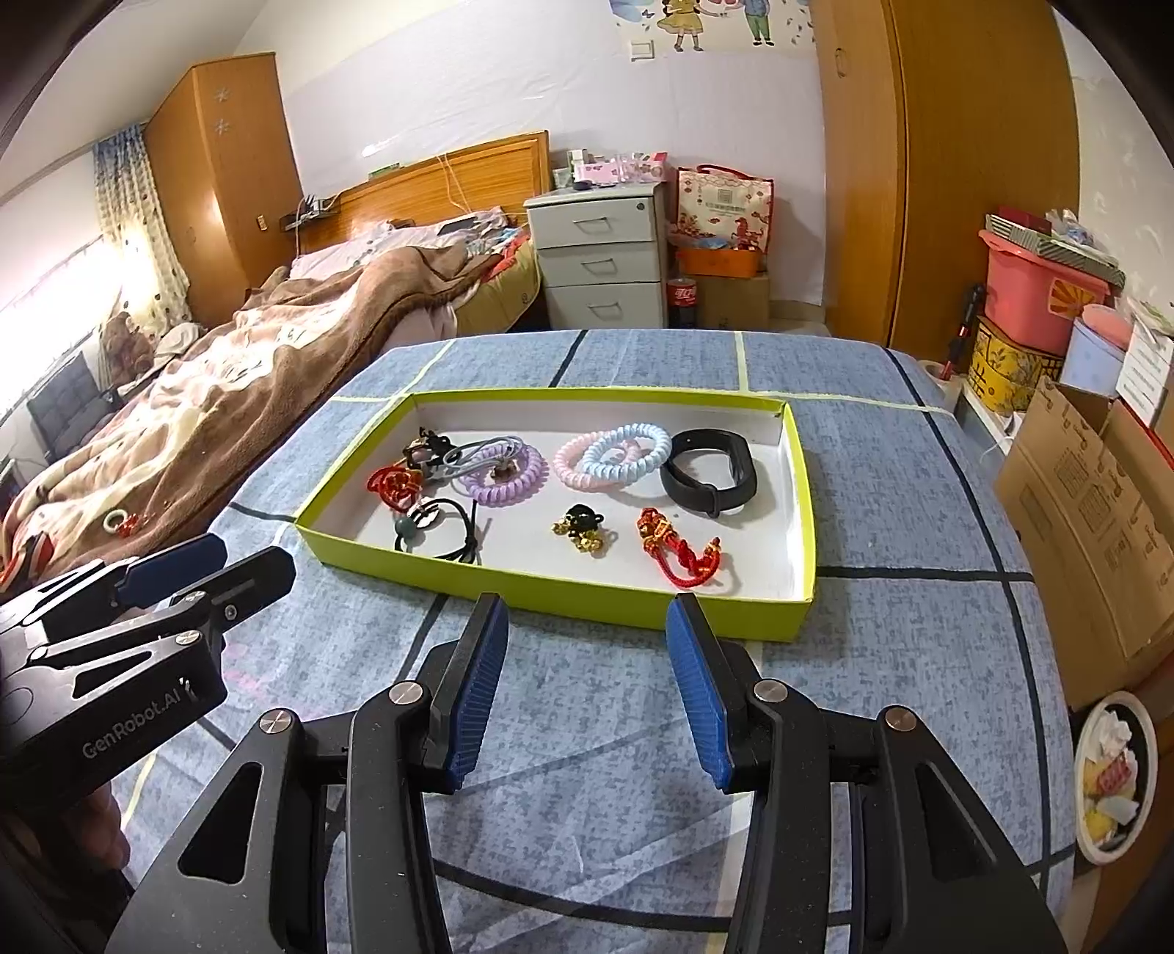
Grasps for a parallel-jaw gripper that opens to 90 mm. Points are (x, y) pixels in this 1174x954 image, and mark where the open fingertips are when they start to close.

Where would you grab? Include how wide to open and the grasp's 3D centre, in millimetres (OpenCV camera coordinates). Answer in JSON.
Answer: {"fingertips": [[555, 547], [609, 512]], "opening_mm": 36, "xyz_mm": [0, 20, 240]}

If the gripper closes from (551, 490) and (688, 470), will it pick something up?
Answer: Yes

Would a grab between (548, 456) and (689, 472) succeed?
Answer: Yes

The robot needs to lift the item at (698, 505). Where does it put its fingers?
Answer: [[555, 445], [690, 469]]

